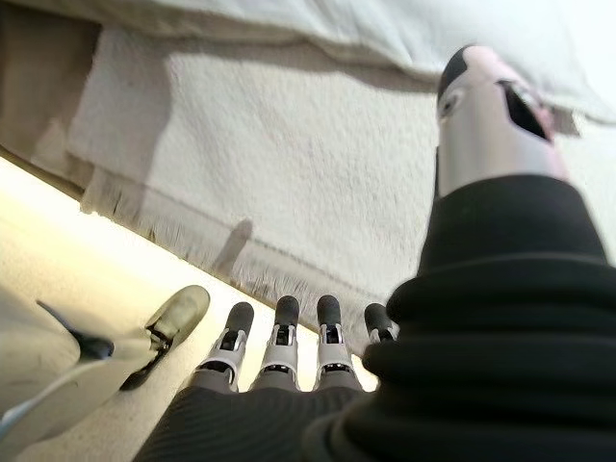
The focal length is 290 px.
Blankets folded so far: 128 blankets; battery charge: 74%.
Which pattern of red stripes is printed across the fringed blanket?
None; the blanket is plain white.
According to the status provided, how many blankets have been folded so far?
128 blankets
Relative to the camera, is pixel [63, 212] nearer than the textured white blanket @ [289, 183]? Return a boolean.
false
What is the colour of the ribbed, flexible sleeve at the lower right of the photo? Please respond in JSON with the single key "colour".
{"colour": "black"}
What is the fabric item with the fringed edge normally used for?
Providing warmth or covering furniture.
